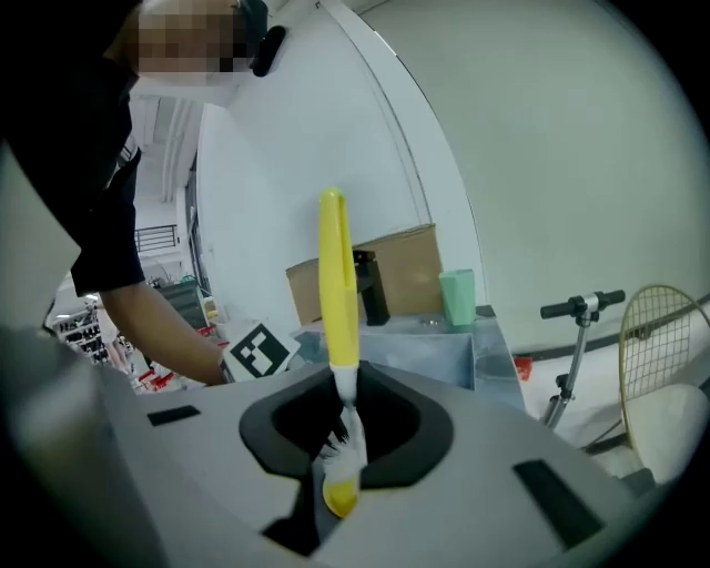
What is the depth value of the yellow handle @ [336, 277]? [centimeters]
It's 9.1 centimeters away.

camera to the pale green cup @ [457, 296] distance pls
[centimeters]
26.5 centimeters or so.

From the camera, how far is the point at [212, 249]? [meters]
It's about 1.384 meters away.

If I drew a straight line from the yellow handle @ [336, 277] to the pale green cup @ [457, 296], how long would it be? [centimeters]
They're about 25.8 centimeters apart.

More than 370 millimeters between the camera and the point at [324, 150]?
yep

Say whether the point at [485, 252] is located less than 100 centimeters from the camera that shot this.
yep

